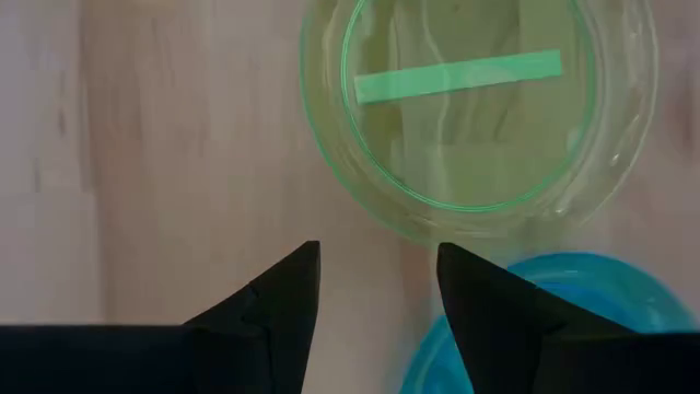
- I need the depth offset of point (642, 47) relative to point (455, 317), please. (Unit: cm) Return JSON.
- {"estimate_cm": 7.8}
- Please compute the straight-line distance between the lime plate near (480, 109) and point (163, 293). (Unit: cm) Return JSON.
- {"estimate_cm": 15.5}
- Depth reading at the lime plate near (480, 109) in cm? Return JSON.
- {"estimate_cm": 15.9}
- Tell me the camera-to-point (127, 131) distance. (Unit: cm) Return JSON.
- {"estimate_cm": 13.8}
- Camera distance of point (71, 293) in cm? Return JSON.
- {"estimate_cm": 13.6}
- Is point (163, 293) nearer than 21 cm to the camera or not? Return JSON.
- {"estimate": true}
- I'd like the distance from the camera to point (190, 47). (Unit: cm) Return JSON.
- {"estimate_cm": 14.1}
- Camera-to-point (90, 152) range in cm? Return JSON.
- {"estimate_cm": 13.6}
